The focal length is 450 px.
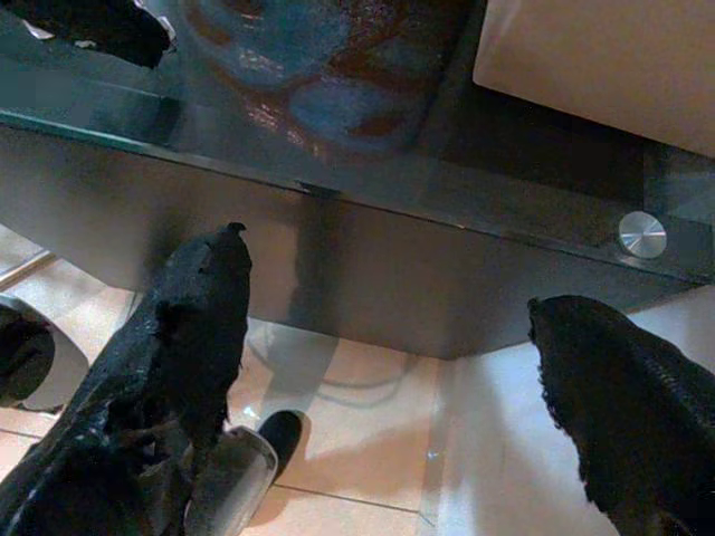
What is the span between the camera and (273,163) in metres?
0.225

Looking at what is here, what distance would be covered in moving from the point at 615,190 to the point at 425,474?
1.854ft

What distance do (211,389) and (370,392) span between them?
2.186ft

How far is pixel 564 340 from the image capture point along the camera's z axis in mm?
89

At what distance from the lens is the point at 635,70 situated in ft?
0.707

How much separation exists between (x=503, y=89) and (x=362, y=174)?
96mm

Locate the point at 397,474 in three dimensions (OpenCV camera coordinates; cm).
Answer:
(6.1, 31.7, 67.4)

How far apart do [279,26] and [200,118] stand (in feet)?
0.241

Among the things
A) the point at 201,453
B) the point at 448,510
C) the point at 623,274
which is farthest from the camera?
the point at 448,510

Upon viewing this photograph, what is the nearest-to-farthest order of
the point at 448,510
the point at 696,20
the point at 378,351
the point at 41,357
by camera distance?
1. the point at 696,20
2. the point at 41,357
3. the point at 448,510
4. the point at 378,351

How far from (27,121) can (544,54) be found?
25.1cm

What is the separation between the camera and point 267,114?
0.233 metres

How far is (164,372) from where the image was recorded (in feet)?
0.204

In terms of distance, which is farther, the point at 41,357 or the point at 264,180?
the point at 41,357

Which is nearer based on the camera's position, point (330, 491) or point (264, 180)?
point (264, 180)

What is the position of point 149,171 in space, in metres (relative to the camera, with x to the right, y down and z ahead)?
(-0.108, -0.047, 0.238)

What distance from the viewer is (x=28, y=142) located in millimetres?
232

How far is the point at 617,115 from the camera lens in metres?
0.245

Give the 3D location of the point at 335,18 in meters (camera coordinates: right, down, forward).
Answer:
(-0.012, -0.138, 0.257)

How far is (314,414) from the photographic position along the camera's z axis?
2.272 ft

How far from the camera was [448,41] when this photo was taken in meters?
0.259

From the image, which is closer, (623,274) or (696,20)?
(696,20)

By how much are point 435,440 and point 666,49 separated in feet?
2.001
